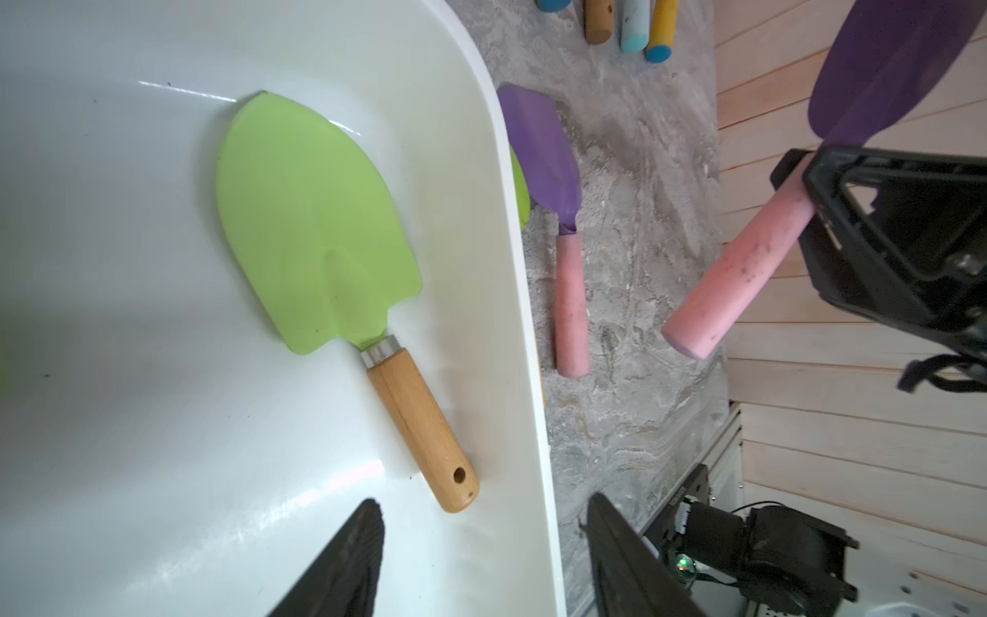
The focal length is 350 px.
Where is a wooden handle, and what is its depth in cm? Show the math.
Location: (402, 391)
Edge pixels: (386, 359), (467, 506)
Size in pixels = √((467 - 386)² + (506 - 359)²) = 168 px
Real size ≈ 7.9 cm
Depth = focal length · real size / size in pixels = 350 · 7.9 / 168 = 16.5 cm
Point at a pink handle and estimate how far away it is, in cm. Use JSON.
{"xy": [697, 326], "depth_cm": 16.2}
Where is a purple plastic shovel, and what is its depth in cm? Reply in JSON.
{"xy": [536, 133], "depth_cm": 23.4}
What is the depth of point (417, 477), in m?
0.190
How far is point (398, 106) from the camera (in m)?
0.147
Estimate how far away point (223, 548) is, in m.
0.132
